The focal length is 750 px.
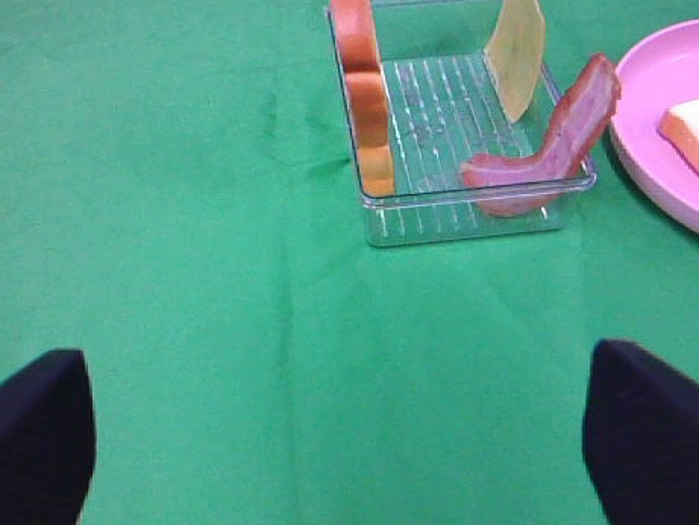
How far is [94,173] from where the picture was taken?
18.91 inches

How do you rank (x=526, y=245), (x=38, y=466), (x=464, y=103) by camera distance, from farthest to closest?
(x=464, y=103) → (x=526, y=245) → (x=38, y=466)

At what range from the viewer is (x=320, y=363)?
0.401 meters

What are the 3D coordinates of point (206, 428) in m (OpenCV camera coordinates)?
(-0.071, 0.082, 0.380)

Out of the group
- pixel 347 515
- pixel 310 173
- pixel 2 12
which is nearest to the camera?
pixel 347 515

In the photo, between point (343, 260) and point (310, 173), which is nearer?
point (343, 260)

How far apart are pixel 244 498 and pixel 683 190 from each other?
1.025 ft

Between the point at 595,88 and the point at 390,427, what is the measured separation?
0.213m

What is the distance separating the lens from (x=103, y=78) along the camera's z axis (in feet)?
1.755

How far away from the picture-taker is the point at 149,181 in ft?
1.565

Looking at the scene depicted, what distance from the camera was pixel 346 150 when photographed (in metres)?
0.492

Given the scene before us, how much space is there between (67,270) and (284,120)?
17.3 centimetres

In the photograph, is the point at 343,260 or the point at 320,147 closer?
the point at 343,260

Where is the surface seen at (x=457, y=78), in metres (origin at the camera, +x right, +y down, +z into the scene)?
(0.078, -0.133, 0.534)

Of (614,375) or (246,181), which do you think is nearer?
(614,375)

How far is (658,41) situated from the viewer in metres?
0.514

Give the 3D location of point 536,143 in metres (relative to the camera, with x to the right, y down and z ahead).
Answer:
(0.123, -0.079, 0.491)

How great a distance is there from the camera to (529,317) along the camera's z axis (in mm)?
417

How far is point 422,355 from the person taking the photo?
403mm

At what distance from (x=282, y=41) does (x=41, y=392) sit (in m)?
0.496

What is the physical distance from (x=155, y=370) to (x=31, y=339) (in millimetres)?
73

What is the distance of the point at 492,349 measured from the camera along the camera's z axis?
406 mm

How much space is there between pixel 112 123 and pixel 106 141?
0.018m
